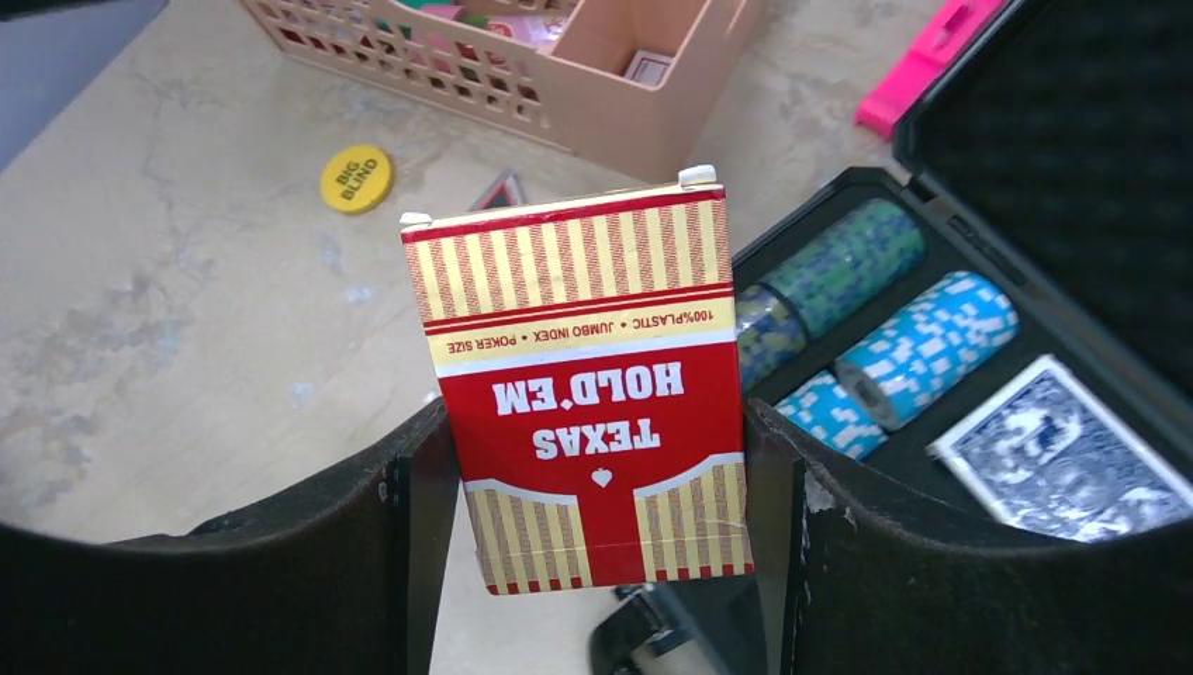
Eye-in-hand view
For a two-finger grasp, how wide is the yellow Big Blind button? Use cm. A rough figure will do.
Answer:
5 cm.
Camera-to-peach organizer range? Use cm. A rough figure will do.
Answer:
33 cm.
What's the camera's distance to the yellow Big Blind button? Use cm. A rough figure will do.
Answer:
41 cm.
